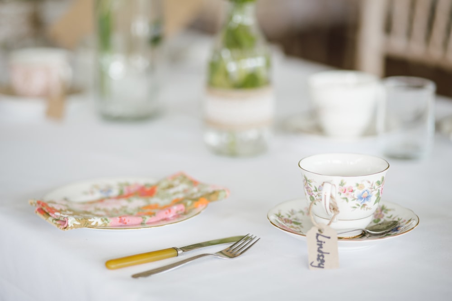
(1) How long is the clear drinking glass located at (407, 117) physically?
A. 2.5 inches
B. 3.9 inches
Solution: B
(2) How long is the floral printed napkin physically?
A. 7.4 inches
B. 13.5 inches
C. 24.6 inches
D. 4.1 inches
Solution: A
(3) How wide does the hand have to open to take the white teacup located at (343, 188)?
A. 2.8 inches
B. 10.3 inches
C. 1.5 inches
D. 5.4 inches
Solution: A
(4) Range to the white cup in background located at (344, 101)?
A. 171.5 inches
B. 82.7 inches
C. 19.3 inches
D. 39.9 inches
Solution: D
